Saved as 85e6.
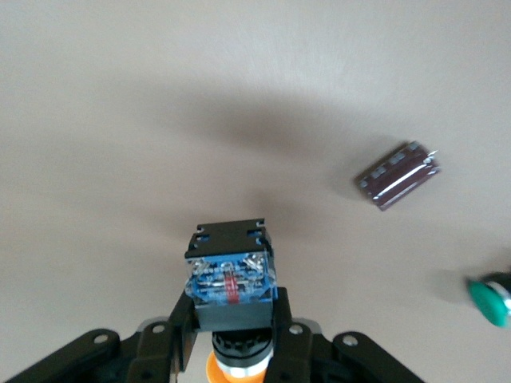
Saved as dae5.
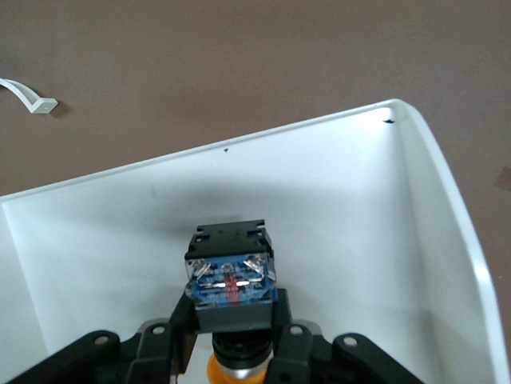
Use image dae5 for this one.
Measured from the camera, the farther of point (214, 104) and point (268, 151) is point (214, 104).
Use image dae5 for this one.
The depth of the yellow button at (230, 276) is 4.7 in.
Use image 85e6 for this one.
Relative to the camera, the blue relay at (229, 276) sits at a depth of 5.5 in.
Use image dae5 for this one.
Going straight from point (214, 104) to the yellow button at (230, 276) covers 12.1 in.
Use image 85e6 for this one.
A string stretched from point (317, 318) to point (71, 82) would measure 11.9 in.
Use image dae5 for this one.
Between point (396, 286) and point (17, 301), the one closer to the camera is point (396, 286).
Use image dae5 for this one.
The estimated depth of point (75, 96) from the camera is 16.2 in.
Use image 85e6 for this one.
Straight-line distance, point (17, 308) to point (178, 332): 12.1 in.
